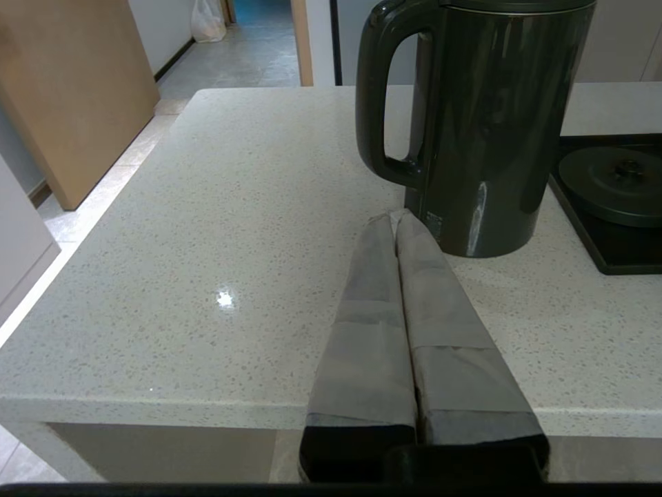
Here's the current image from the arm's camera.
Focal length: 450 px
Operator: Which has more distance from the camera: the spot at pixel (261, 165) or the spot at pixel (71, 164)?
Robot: The spot at pixel (71, 164).
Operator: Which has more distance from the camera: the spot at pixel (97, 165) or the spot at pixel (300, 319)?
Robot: The spot at pixel (97, 165).
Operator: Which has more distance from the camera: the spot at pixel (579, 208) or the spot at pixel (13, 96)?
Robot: The spot at pixel (13, 96).
